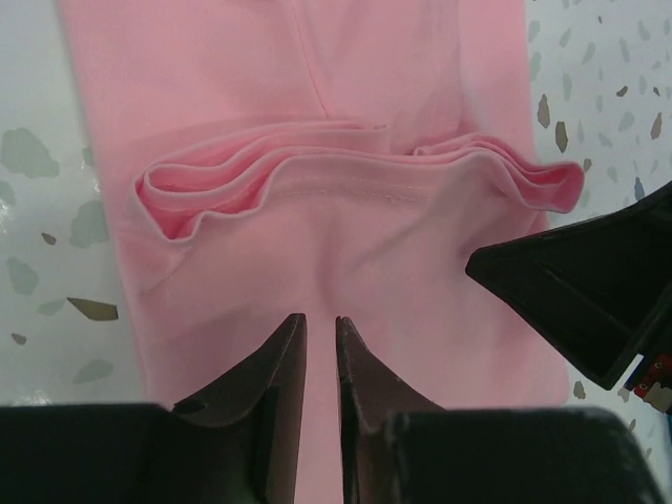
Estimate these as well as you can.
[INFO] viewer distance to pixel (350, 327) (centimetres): 12.6
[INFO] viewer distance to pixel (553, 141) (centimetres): 26.8
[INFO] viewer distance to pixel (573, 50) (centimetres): 26.7
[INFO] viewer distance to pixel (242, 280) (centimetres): 17.5
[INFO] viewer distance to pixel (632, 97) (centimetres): 30.2
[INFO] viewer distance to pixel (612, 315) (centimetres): 15.0
